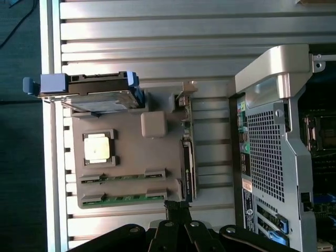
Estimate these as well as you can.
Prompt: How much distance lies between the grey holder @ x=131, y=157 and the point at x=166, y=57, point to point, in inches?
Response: 7.7 inches.

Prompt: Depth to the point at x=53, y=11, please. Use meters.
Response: 0.384 meters.

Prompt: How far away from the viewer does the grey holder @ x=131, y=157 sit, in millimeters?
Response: 369 millimeters.

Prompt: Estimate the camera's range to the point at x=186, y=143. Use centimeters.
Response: 30.7 centimeters.

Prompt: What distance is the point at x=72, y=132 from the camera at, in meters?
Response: 0.375 meters.

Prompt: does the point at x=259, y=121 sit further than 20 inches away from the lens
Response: No.

